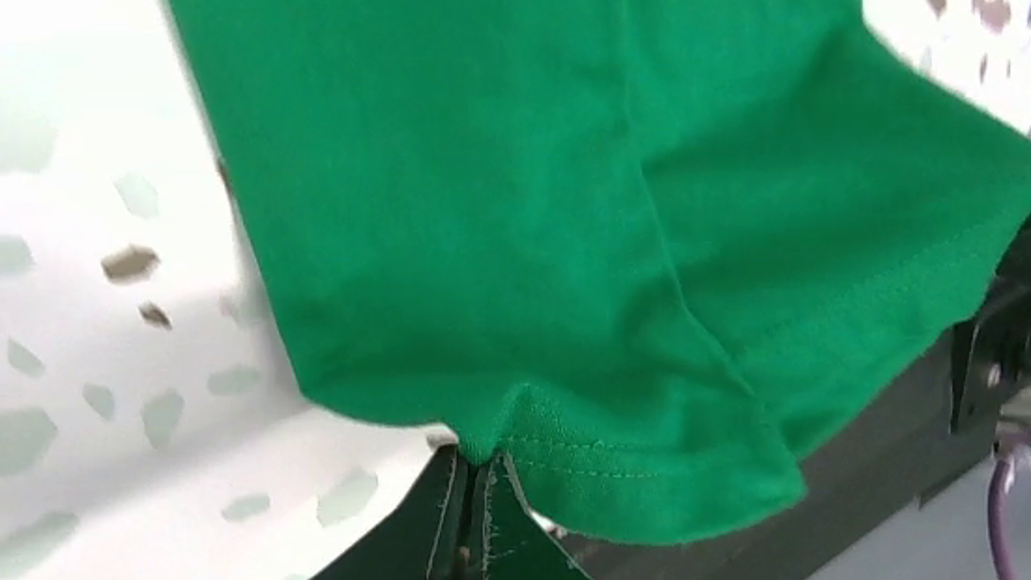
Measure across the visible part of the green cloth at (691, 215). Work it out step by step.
Real size ≈ 18.6 cm
Edges: (242, 215), (1028, 215)
Size in the image = 1028 − 242 = 786 px
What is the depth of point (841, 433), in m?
0.318
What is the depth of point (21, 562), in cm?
15.9
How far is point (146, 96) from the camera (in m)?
0.141
